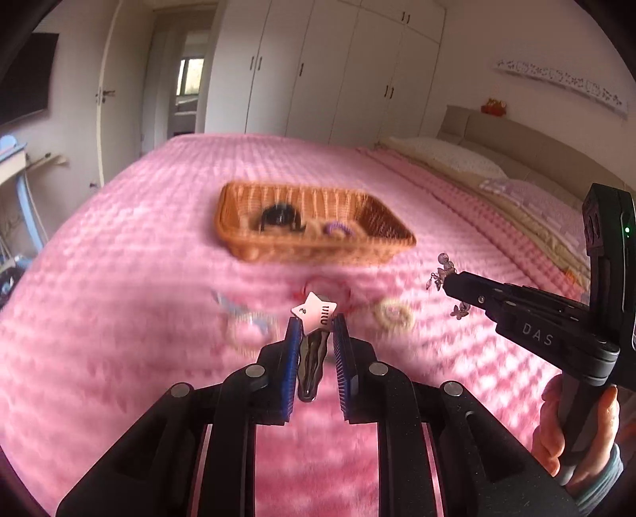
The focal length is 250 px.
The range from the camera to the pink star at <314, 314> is 12.3 centimetres.
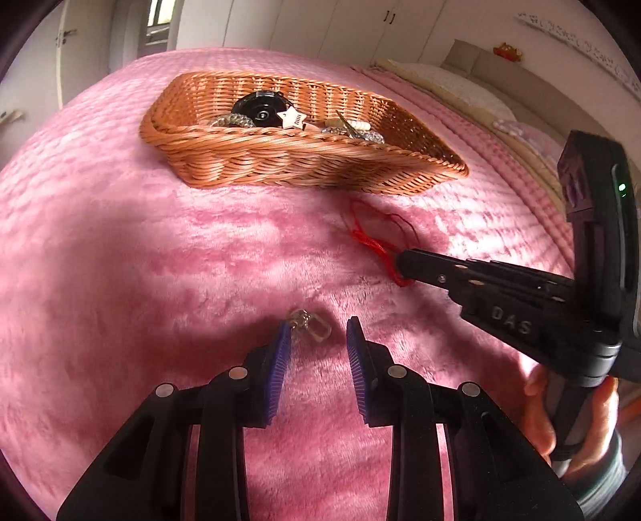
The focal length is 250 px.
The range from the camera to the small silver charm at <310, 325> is 12.7 centimetres.
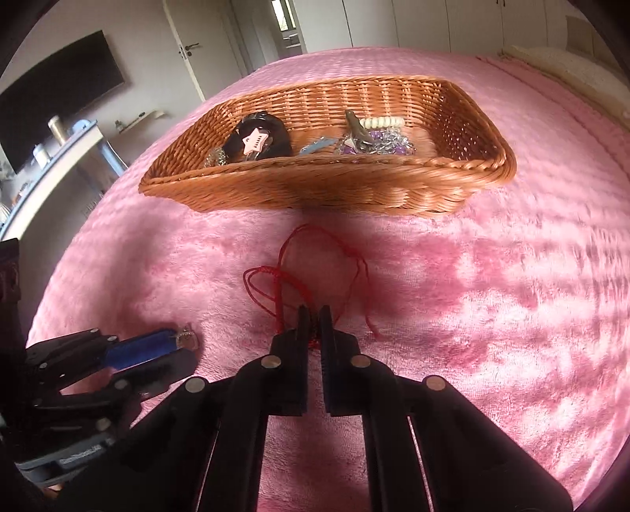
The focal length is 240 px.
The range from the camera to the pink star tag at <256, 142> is 17.0 centimetres.
